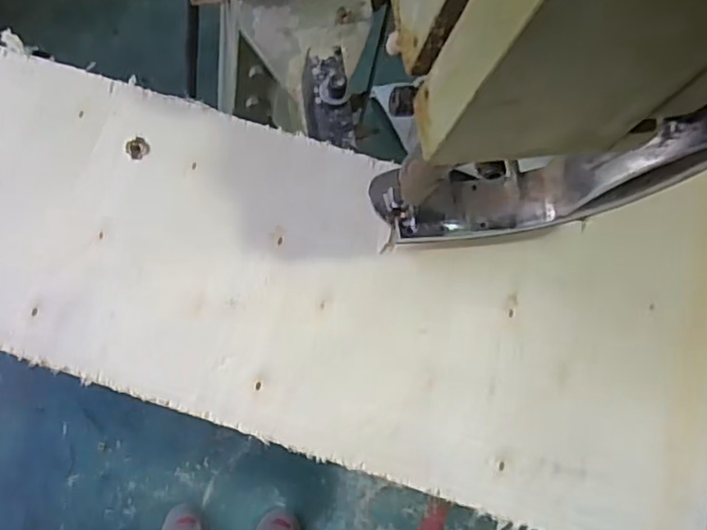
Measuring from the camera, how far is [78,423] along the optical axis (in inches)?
50.24

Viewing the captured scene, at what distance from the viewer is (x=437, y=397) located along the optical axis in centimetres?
44.3

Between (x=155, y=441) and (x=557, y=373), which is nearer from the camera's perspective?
(x=557, y=373)

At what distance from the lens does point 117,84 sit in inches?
17.25

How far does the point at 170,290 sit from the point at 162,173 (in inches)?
3.56

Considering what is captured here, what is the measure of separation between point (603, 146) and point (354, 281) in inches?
7.76

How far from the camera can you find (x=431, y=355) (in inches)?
17.68

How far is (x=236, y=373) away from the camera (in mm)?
411

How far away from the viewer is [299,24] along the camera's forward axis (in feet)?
2.367

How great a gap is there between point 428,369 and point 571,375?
0.100m

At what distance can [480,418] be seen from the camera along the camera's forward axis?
1.464ft

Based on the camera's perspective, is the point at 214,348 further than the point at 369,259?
No

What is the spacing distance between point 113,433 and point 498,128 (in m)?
1.264

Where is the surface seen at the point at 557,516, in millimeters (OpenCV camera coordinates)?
(130, 170, 443)

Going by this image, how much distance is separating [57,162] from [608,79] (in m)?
0.352

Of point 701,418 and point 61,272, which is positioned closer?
point 61,272

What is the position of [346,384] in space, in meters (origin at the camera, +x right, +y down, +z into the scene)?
(-0.008, 0.084, 0.429)

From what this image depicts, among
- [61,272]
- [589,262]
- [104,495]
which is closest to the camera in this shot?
[61,272]

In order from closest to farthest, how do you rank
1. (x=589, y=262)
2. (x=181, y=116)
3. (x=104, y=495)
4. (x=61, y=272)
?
1. (x=61, y=272)
2. (x=181, y=116)
3. (x=589, y=262)
4. (x=104, y=495)

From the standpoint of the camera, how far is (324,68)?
63.0 cm

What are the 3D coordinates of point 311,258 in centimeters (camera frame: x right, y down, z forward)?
(-3.3, -0.4, 44.4)

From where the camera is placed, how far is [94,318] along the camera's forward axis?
0.395 metres

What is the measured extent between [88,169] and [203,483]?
3.450 ft
